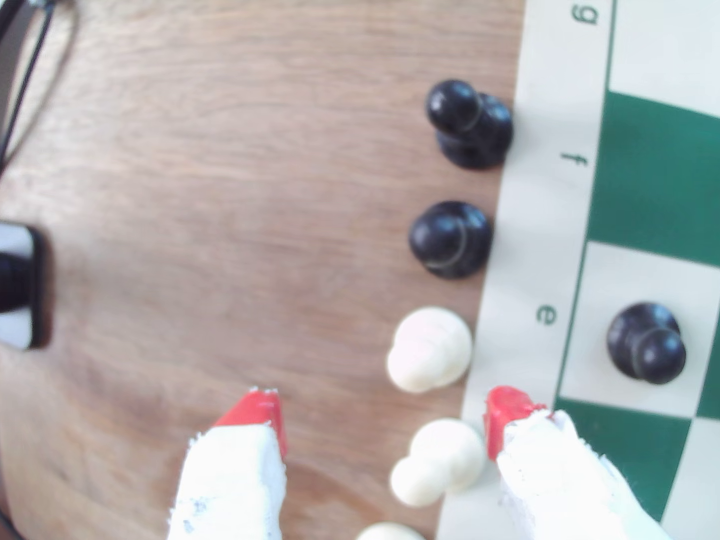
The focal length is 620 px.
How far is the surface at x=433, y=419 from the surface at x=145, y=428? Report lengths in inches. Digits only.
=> 3.7
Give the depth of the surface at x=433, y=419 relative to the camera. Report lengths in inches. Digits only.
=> 6.0
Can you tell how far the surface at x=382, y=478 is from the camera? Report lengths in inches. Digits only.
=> 6.2
